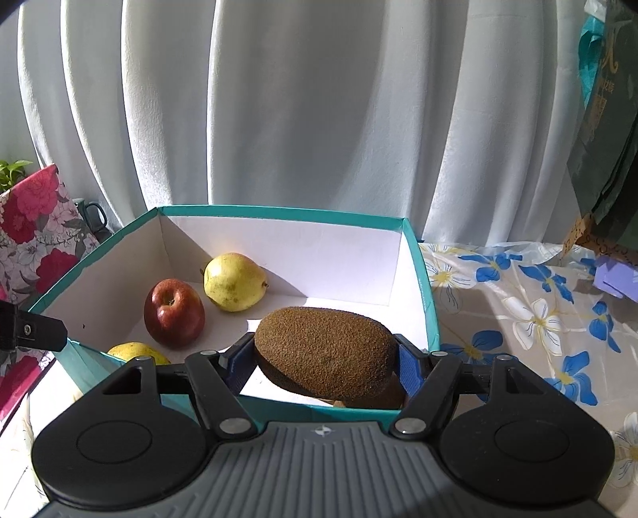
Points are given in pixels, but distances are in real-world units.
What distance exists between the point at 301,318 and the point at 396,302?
192 millimetres

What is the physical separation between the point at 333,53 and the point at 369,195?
8.56 inches

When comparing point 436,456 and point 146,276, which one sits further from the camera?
point 146,276

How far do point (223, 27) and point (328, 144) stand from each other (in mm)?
225

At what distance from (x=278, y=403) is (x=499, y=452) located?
0.278ft

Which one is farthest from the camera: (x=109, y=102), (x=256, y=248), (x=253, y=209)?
(x=109, y=102)

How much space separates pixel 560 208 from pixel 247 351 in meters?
0.56

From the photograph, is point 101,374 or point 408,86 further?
point 408,86

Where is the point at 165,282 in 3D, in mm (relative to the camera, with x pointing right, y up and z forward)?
(-155, -14, 266)

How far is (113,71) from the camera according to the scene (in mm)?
320

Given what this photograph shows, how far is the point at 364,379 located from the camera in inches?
4.39

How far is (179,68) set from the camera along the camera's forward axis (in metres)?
0.31

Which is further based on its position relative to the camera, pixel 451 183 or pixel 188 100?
pixel 451 183

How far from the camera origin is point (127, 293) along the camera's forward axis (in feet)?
0.90

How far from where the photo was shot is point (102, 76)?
311mm

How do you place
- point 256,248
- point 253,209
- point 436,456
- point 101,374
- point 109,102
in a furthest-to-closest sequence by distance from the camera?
1. point 109,102
2. point 256,248
3. point 253,209
4. point 101,374
5. point 436,456

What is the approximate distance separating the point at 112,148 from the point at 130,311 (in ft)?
1.05

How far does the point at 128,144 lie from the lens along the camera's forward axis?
16.16 inches

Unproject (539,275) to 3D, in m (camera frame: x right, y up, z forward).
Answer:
(0.347, -0.012, 0.385)

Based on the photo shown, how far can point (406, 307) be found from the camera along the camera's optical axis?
24.5 centimetres

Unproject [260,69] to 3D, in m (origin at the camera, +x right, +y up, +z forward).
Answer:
(-0.080, 0.259, 0.319)

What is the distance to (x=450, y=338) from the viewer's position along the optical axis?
0.945ft

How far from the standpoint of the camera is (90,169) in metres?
0.42
